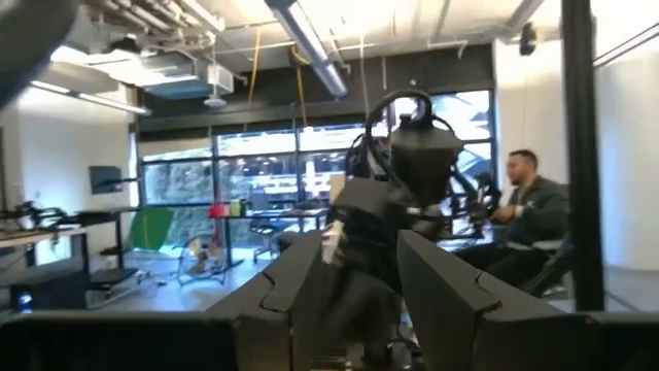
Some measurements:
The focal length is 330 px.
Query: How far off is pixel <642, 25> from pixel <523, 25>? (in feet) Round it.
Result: 3
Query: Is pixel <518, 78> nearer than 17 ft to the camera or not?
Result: Yes
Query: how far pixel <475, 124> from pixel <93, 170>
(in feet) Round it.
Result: 14
